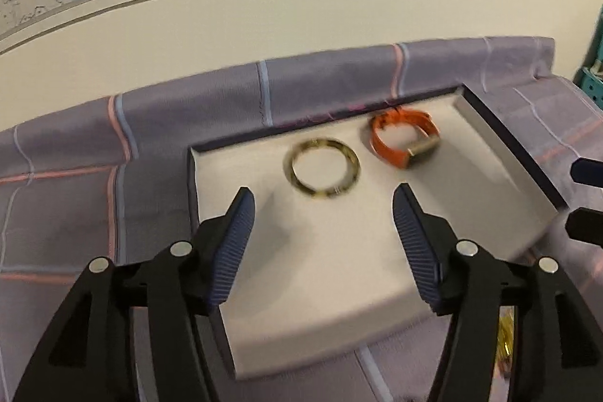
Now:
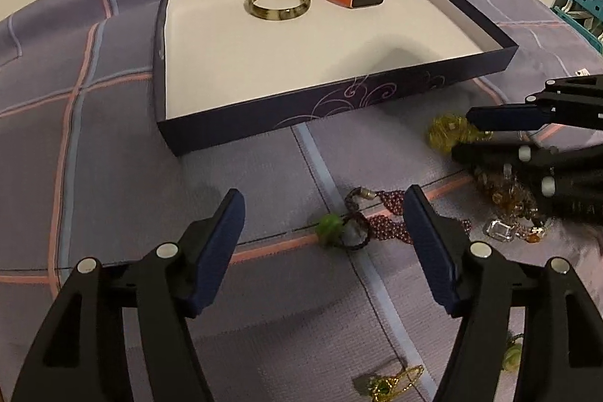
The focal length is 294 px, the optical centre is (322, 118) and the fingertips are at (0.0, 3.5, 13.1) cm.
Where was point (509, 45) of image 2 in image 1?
[563, 206]
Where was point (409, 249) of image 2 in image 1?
out of view
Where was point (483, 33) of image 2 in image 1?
[538, 189]
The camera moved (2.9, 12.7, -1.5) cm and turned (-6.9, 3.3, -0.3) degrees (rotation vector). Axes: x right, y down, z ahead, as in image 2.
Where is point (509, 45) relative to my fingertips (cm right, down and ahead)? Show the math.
Same point in image 1: (563, 206)
Lens distortion: too large to triangulate
Depth by eye ≈ 23.7 cm
Right of the camera ≈ 18.2 cm
Down from the camera ≈ -7.1 cm
Offset = (right, down, depth) − fingertips = (18.2, -7.1, 23.7) − (0.0, 3.5, 13.1) = (18.2, -10.6, 10.6) cm
Would the fingertips close on that exact spot? no
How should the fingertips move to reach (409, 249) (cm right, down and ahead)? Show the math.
Same point in image 1: out of view, so can't triangulate
Depth by eye ≈ 13.7 cm
Right of the camera ≈ 4.5 cm
Down from the camera ≈ 6.8 cm
Offset = (right, down, depth) − fingertips = (4.5, 6.8, 13.7) − (0.0, 3.5, 13.1) = (4.5, 3.3, 0.6) cm
Would the fingertips close on that exact spot? no
